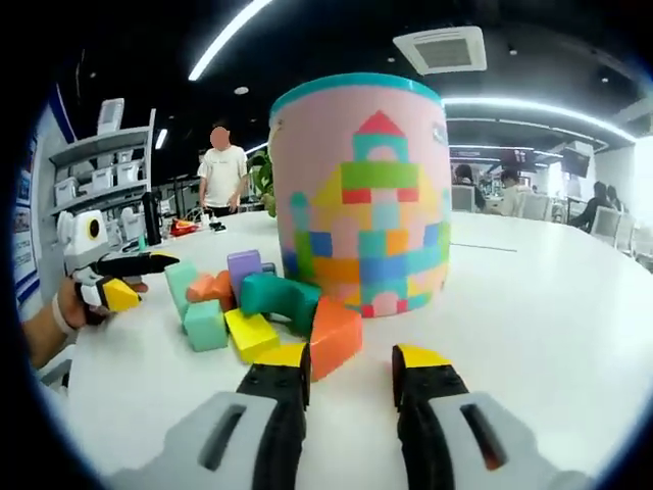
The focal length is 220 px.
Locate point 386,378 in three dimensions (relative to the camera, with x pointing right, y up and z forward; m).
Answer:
(0.025, -0.078, 0.111)

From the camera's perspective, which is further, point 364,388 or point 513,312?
point 513,312

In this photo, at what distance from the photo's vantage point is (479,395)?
0.165ft

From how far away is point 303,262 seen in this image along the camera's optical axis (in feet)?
0.592

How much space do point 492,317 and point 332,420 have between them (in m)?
0.153

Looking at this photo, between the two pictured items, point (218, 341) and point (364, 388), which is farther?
point (218, 341)

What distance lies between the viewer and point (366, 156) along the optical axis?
139mm

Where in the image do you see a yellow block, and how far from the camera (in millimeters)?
(250, 332), 135 millimeters

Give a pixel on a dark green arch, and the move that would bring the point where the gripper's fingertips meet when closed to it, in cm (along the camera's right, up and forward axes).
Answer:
[281, 298], offset (-6.1, 1.6, 3.4)

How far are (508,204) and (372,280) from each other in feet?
8.466

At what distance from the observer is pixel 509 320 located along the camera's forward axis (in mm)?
140

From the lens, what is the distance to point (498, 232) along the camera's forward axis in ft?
1.494

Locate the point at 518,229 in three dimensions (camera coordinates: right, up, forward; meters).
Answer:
(0.520, 0.060, 0.480)

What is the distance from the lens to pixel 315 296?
0.518 ft

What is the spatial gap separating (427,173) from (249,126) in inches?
189.92

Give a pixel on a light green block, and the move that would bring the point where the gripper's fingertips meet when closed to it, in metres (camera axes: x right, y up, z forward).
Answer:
[204,325], offset (-0.114, -0.001, -0.001)

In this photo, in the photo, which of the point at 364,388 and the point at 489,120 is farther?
the point at 489,120

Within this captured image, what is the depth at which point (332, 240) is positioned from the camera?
0.522 ft

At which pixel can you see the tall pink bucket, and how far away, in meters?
[362, 194], 0.146 meters

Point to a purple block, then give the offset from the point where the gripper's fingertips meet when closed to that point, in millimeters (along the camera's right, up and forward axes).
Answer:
(243, 271), offset (-98, 37, 42)

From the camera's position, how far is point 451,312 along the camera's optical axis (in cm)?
16.9

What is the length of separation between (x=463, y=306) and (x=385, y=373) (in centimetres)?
10.8

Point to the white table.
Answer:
(531, 306)
